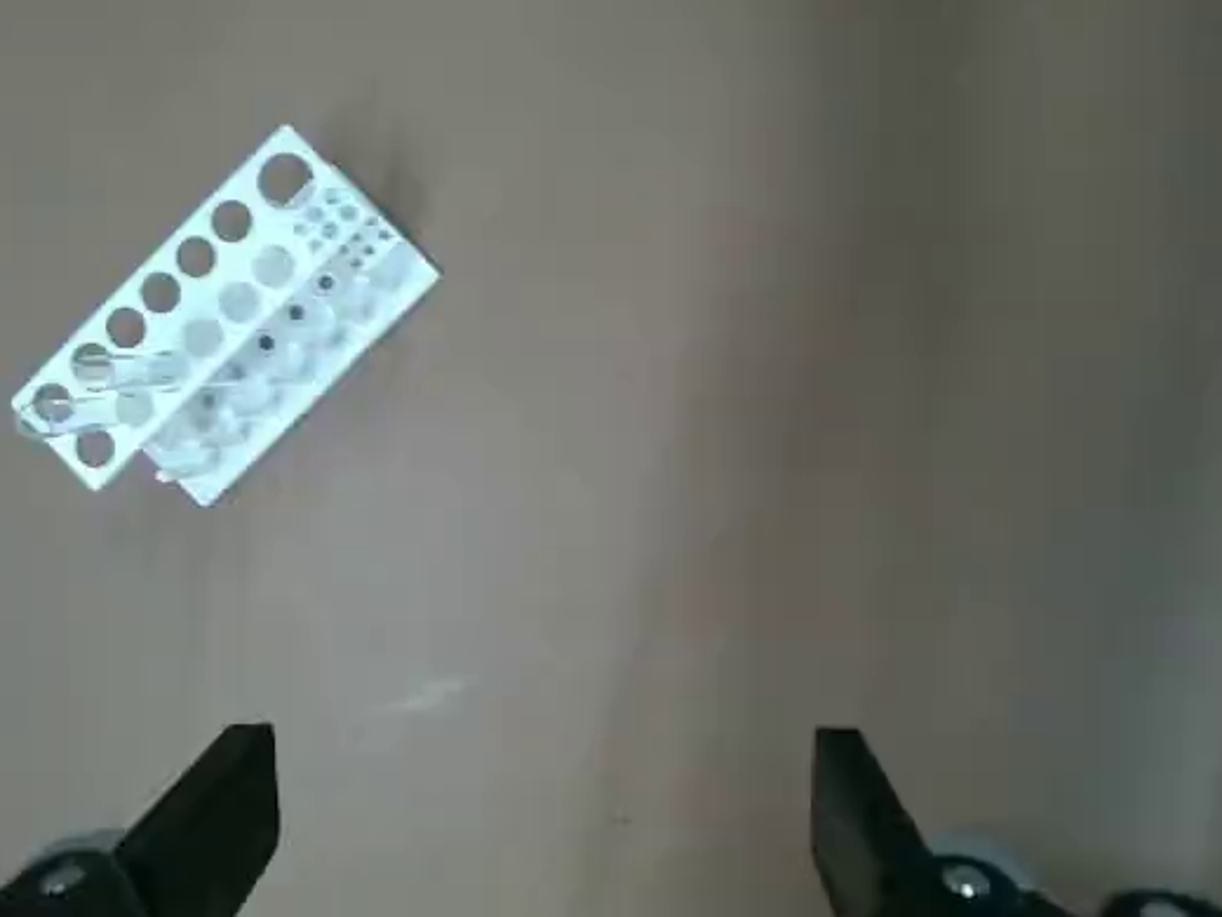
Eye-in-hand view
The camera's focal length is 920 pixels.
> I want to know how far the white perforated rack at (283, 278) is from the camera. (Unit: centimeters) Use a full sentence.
The camera is separated from the white perforated rack at (283, 278) by 49.6 cm.
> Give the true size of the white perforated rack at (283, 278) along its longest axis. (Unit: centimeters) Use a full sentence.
Along its longest axis, the white perforated rack at (283, 278) measures 21.9 cm.
